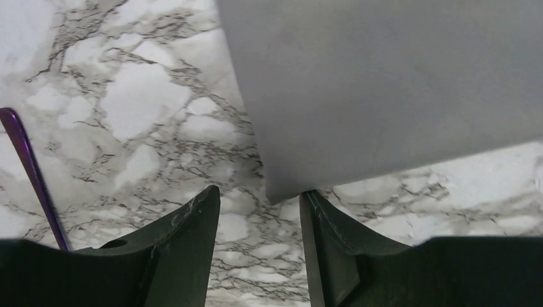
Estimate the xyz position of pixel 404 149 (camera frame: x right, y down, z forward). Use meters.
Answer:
(0.075, -0.004, 0.158)

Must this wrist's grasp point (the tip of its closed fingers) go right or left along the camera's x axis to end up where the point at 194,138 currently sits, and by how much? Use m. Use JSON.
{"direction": "left", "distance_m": 0.042}

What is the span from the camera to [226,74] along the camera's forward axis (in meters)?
0.157

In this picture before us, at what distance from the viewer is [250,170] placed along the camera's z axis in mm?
172

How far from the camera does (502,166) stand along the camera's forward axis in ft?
0.519

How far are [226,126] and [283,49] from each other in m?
0.054

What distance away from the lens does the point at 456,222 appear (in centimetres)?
17.1

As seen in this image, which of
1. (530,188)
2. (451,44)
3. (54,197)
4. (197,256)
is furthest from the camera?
(54,197)

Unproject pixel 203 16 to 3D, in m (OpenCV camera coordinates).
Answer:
(-0.038, -0.076, 0.149)

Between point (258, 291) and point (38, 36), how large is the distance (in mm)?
214

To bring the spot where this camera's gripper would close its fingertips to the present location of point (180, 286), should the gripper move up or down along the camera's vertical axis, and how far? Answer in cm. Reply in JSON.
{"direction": "down", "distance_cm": 2.0}

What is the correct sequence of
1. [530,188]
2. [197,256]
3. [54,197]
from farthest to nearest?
1. [54,197]
2. [530,188]
3. [197,256]

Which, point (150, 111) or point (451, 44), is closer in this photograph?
point (451, 44)

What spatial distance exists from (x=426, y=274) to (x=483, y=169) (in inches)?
6.31

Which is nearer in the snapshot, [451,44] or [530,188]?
[451,44]

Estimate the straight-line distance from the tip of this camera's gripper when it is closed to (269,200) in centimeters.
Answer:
3.0

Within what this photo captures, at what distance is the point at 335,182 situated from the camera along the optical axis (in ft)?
0.556

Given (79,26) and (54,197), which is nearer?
(79,26)

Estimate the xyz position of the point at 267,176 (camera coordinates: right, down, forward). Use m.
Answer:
(-0.004, 0.012, 0.172)

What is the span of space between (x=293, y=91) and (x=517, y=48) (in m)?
0.113

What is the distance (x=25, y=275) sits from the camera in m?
0.035

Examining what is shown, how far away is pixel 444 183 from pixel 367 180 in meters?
0.045

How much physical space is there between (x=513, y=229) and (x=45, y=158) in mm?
303

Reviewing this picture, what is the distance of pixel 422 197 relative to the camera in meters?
0.168

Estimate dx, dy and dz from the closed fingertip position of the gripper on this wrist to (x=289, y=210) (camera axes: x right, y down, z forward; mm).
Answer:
(17, 16, 29)

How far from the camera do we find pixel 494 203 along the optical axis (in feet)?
0.541

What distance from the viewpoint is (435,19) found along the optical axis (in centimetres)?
13.7
